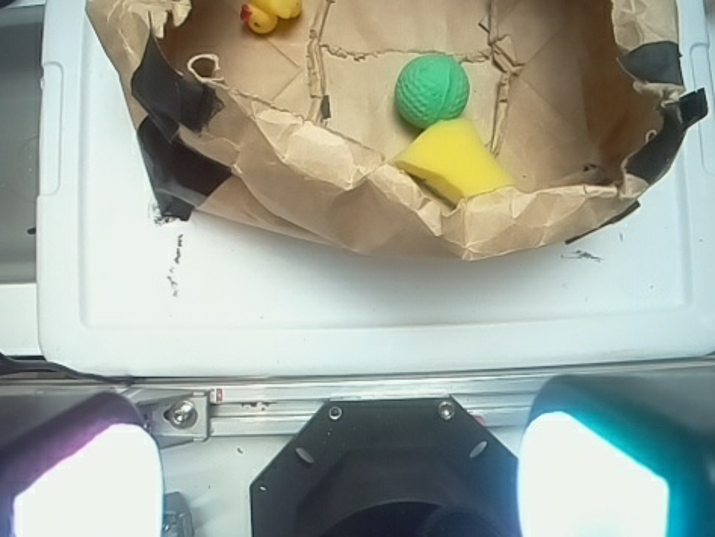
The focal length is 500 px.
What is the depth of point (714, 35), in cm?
28.5
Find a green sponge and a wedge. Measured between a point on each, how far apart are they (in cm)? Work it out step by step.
Green sponge: at (433, 88), depth ≈ 26.5 cm
Wedge: at (455, 162), depth ≈ 26.2 cm
Difference across the image ≈ 4.2 cm
Depth difference = 26.5 - 26.2 = 0.3 cm
Total distance = √(difference across the image² + depth difference²) = √(4.2² + 0.3²) = 4.2 cm
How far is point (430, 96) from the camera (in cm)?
26.6
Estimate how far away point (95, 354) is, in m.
0.277
